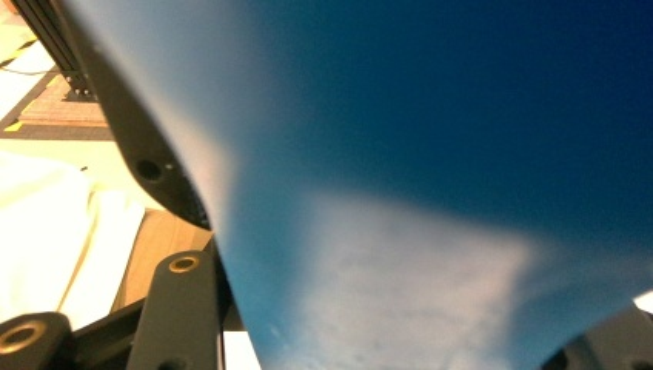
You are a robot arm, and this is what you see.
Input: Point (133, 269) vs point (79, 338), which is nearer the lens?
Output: Point (79, 338).
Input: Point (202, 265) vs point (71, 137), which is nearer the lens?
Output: Point (202, 265).
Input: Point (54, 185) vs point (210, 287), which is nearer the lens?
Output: Point (210, 287).
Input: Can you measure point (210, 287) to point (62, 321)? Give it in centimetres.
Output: Best guess: 2.6 centimetres.
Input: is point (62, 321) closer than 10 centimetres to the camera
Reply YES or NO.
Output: YES
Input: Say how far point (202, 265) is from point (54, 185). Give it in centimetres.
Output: About 33.3 centimetres, straight-line.
